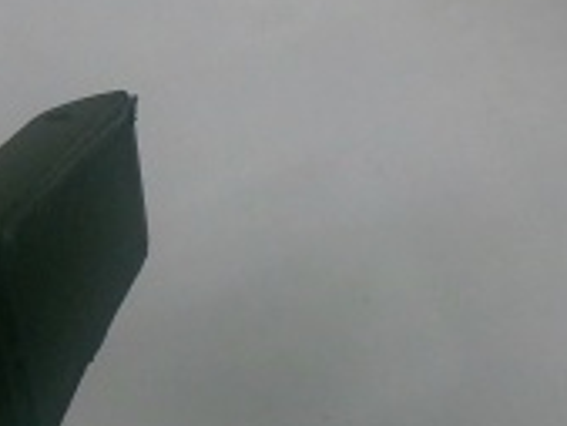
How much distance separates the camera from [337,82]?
0.205 meters

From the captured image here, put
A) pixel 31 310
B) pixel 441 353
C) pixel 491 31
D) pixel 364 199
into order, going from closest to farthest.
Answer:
pixel 31 310 → pixel 441 353 → pixel 364 199 → pixel 491 31

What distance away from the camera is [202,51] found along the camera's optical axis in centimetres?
21.2

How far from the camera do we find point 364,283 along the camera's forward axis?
0.174 meters

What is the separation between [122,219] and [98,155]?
12 millimetres

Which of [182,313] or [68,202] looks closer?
[68,202]

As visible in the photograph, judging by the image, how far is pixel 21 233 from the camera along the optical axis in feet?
0.249

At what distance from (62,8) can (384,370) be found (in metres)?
0.142

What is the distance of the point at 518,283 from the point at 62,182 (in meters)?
0.123

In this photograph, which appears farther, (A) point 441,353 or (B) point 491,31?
(B) point 491,31

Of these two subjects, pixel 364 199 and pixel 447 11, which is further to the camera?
pixel 447 11

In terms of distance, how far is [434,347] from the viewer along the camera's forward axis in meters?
0.166

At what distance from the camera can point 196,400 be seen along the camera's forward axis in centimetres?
16.2

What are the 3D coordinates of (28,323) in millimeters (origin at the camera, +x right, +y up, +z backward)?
(-25, -11, -78)

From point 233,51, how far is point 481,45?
0.074 m

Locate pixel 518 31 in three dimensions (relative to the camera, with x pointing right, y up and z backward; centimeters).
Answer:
(7.3, 5.6, -21.5)

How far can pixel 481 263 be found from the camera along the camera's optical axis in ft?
0.578

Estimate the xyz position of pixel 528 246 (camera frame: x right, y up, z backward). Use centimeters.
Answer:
(6.2, -0.8, -17.8)

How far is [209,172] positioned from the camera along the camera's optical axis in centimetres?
19.1

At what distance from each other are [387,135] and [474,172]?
0.026 m

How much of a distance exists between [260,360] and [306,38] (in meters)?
0.098

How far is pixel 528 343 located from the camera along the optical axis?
0.543 ft

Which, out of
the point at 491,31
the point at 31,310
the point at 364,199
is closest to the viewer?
the point at 31,310
